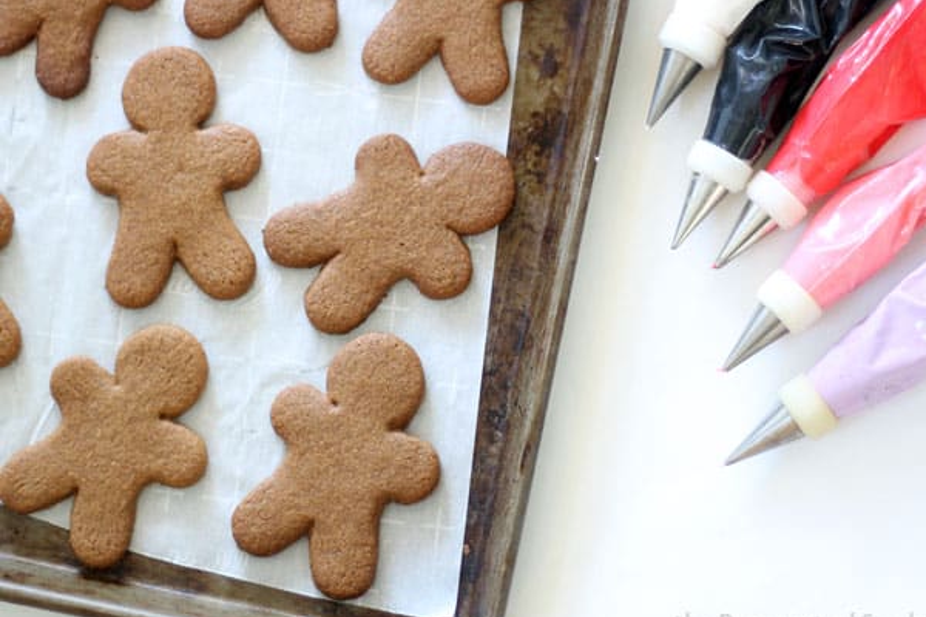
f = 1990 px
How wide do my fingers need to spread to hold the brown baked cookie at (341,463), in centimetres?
5.5 cm
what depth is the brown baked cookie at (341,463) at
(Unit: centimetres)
67.1 cm
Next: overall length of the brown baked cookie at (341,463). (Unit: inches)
3.4 in
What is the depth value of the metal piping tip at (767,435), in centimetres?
66.7 cm
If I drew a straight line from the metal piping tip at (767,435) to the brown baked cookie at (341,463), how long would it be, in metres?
0.144 m
